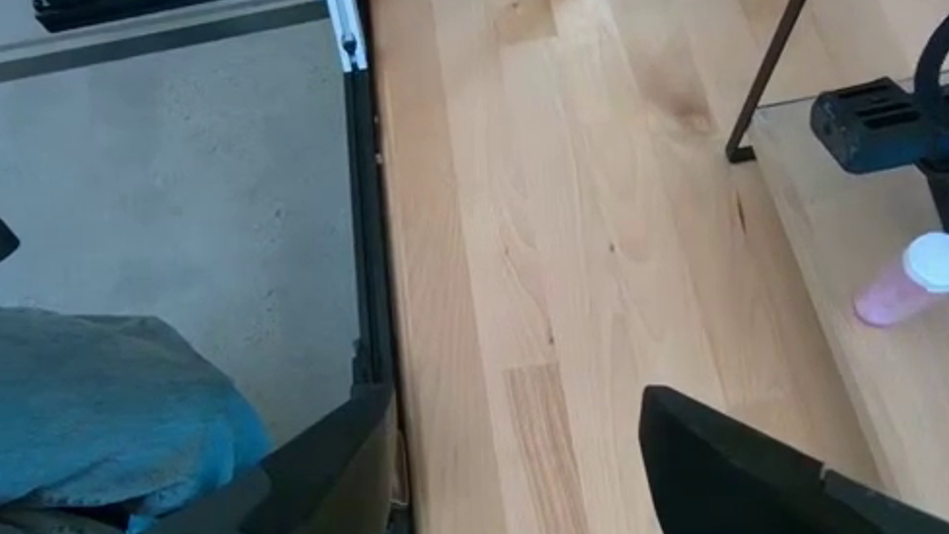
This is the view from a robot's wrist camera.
The lateral correction needed for the white cap located at (x=938, y=259) is to the right.
The remaining forward travel before the fingers are even with the white cap located at (x=938, y=259) is 7.2 in.
